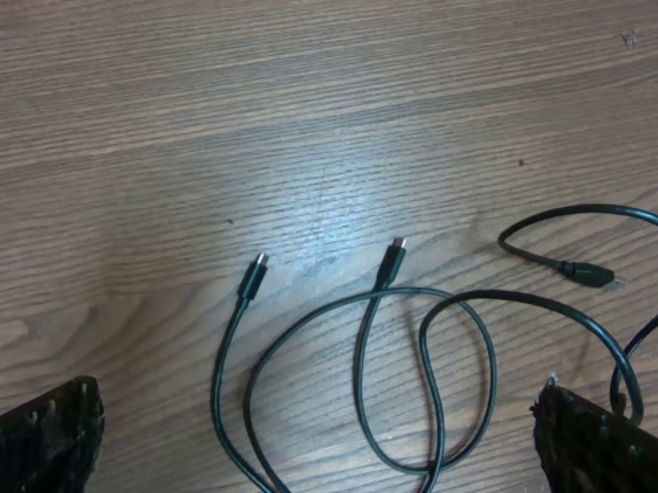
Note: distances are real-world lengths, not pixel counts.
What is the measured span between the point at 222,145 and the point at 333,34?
107mm

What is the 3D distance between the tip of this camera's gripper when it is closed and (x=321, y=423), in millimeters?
203

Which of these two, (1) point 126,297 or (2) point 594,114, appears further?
(2) point 594,114

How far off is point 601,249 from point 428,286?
136mm

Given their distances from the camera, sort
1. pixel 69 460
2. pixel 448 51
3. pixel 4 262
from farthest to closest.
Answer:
pixel 448 51 → pixel 4 262 → pixel 69 460

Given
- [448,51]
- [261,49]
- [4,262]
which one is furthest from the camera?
[448,51]

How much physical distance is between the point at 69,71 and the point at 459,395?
32.4 cm

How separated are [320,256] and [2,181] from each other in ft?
0.639

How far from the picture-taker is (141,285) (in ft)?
0.884

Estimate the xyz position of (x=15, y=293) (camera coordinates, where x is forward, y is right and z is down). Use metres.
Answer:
(0.257, -0.183, 0.028)

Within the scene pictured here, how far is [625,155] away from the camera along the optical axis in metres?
0.333

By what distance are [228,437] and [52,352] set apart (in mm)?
115

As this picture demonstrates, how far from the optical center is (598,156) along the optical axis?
329 mm

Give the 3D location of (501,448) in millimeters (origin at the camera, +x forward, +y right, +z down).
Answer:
(302, 117, 138)

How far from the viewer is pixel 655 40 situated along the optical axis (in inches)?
13.56

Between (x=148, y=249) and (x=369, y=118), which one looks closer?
(x=148, y=249)

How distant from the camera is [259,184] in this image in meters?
0.285

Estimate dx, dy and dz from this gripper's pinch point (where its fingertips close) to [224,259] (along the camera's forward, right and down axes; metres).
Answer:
(0.183, -0.064, -0.026)

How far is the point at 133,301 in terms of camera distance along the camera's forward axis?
10.55 inches

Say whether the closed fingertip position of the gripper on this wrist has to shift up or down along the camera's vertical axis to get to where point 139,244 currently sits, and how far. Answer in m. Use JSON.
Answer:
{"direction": "up", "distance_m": 0.035}

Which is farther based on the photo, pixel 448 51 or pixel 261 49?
pixel 448 51

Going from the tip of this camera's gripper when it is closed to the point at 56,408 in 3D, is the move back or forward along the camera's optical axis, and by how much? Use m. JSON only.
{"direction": "back", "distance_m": 0.017}

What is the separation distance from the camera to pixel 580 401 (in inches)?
3.26

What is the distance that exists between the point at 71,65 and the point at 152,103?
2.07 inches

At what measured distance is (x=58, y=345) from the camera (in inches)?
10.22

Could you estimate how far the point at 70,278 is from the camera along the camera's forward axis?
263 mm

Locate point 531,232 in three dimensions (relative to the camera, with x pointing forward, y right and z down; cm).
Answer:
(31.6, 14.3, -1.0)
